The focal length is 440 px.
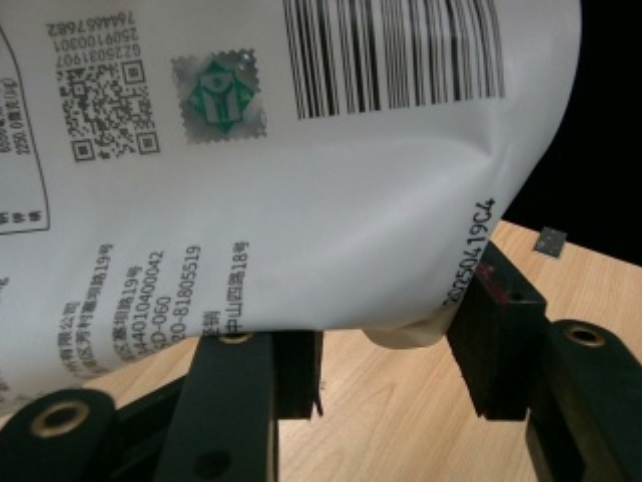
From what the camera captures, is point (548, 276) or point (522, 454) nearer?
point (522, 454)

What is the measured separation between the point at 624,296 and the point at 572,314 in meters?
0.054

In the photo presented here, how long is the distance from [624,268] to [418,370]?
8.61 inches

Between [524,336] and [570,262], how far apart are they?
0.319 meters

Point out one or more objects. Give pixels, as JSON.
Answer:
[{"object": "barcode", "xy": [388, 49]}, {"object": "pouch", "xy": [215, 201]}]

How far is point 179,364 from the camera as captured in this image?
244mm

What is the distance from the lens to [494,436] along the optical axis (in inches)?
8.30

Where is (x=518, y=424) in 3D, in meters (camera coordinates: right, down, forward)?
(0.101, 0.094, 0.217)

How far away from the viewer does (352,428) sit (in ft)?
0.698

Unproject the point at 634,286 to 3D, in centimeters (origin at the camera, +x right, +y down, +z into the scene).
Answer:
(24.0, 3.5, 31.9)

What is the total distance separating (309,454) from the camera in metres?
0.200

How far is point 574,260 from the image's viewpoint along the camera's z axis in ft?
1.129

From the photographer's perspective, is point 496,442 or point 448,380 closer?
point 496,442

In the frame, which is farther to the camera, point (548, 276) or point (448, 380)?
point (548, 276)

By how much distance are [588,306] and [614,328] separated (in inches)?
0.89

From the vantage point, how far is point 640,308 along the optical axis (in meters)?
0.298

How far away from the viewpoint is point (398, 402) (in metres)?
0.226

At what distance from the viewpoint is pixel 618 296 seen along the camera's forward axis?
308 millimetres
